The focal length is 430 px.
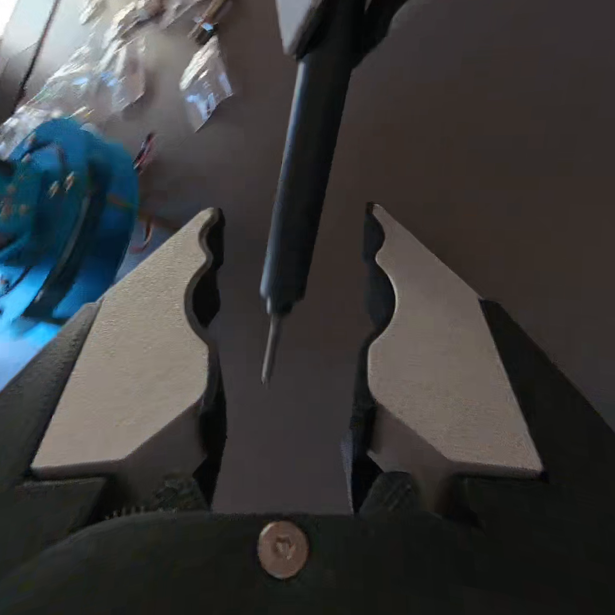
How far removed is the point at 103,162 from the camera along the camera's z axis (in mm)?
206

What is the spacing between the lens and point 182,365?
0.262 ft

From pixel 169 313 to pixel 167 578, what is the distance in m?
0.050

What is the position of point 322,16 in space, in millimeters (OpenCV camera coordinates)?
(4, -86, 116)

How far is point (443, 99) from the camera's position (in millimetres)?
181

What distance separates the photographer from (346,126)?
0.680 ft

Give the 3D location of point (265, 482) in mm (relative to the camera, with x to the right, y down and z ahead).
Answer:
(-18, 72, 194)

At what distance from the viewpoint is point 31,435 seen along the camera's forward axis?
0.226 ft

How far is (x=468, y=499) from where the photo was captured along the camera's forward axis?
0.064 meters

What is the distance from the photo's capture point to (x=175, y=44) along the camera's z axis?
0.315 metres

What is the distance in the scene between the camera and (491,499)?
6.4 centimetres

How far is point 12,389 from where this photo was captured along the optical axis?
0.247 feet

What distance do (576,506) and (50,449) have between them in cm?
7.5

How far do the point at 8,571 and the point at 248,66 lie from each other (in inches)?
10.93

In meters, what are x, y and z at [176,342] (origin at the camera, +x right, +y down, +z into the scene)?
(-0.025, 0.006, 0.084)
